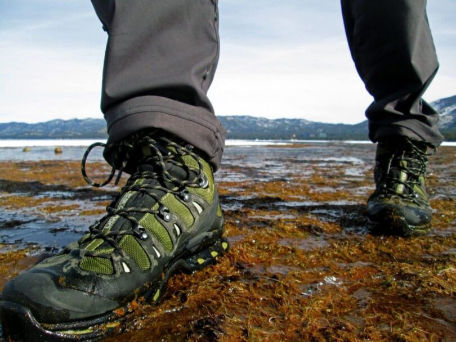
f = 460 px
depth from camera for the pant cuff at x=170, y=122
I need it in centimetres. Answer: 62.2 centimetres
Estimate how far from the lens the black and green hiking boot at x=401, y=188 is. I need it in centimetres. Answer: 82.5 centimetres
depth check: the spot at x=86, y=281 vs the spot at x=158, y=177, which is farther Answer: the spot at x=158, y=177
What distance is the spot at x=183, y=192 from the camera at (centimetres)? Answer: 62.1 centimetres
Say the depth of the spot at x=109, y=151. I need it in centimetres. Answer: 65.5 centimetres
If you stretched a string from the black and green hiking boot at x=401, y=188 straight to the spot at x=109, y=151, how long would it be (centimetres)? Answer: 50.8 centimetres
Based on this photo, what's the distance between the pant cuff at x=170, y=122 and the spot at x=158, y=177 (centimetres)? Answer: 7.5 centimetres
